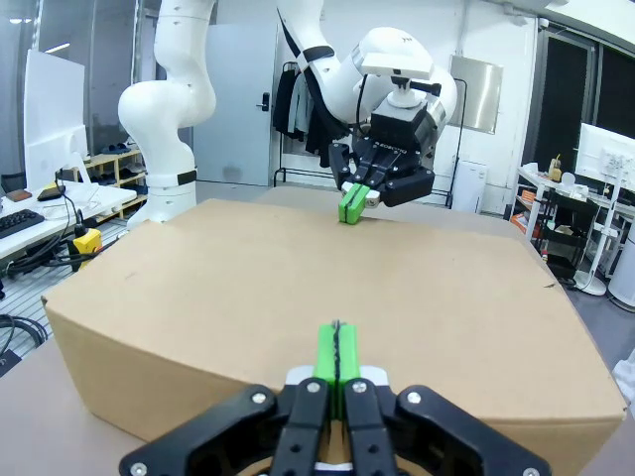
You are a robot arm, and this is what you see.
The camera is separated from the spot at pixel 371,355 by 0.17 metres.
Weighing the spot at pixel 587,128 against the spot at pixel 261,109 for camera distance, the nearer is the spot at pixel 587,128.
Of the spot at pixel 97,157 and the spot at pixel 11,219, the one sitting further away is the spot at pixel 97,157.
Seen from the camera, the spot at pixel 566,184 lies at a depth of 2.33 metres.
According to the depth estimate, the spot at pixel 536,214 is 2.49 metres from the camera.
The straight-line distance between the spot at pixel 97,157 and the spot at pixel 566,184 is 3.98 metres.
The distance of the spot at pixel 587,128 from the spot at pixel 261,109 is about 3.30 metres.
